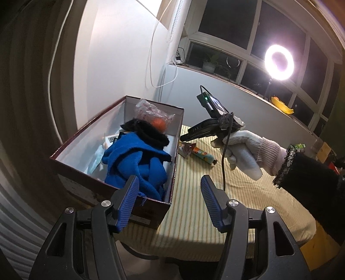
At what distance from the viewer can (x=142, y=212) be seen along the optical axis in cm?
15.4

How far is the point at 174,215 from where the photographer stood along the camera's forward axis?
21.7cm

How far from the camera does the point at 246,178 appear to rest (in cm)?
33.2

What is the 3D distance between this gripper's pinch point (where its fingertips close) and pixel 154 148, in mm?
101

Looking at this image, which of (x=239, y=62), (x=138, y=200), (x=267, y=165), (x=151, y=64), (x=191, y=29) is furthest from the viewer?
(x=239, y=62)

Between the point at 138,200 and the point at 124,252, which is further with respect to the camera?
the point at 124,252

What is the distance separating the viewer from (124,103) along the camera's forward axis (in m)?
0.373

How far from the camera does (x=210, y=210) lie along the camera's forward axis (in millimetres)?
83

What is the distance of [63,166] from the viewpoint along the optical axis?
13.3 centimetres

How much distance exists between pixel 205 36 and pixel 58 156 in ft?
5.069

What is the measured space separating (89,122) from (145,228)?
21.9 cm

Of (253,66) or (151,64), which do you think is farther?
(253,66)

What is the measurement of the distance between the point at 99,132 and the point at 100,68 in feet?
0.468

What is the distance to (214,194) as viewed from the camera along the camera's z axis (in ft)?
0.280

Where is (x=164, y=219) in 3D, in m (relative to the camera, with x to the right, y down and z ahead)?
(-0.010, 0.135, 0.207)

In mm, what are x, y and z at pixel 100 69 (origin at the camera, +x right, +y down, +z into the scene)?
(-139, -146, 209)

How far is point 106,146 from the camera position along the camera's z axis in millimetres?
252

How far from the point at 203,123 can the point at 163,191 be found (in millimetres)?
170

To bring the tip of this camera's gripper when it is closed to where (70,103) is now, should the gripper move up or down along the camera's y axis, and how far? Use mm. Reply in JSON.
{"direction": "up", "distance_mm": 100}

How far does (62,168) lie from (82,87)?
5.26 inches

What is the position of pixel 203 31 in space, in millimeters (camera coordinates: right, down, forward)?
(361, -1181, 1008)

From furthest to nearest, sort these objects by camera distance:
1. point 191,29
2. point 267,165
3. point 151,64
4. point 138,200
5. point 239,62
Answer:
1. point 239,62
2. point 191,29
3. point 151,64
4. point 267,165
5. point 138,200

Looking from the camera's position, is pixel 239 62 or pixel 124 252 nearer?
pixel 124 252

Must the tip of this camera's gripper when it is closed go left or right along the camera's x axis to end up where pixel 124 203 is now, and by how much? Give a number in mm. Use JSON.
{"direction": "left", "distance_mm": 29}

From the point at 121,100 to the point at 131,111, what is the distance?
5.4 centimetres

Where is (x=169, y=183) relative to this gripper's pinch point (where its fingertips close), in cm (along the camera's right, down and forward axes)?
(0.0, 2.1, 4.5)

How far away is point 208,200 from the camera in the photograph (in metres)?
0.090
